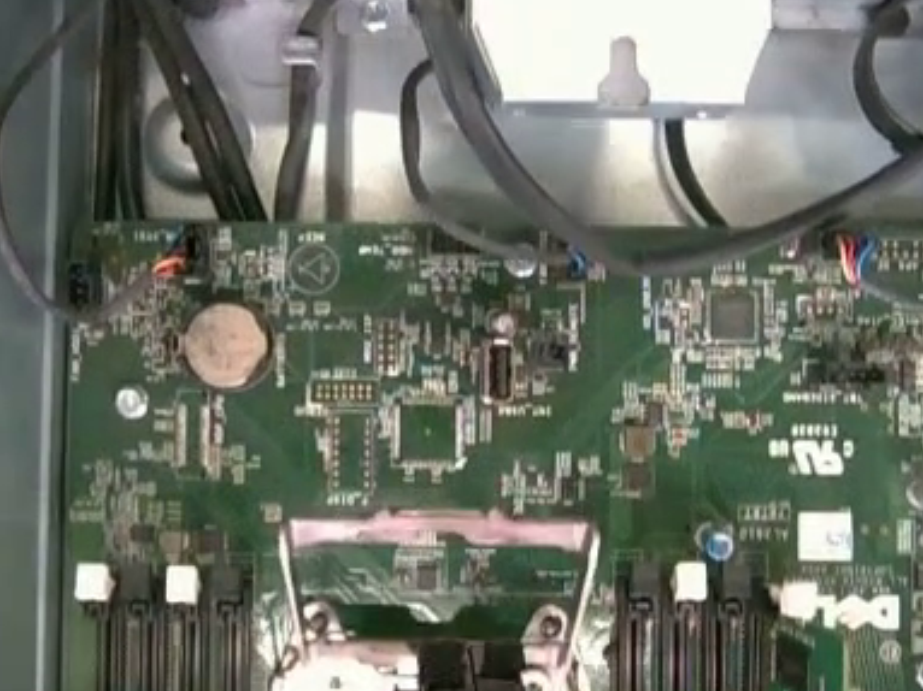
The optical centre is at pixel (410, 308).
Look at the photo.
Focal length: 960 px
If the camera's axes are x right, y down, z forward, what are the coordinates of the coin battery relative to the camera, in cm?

(-4.3, 0.9, 22.7)

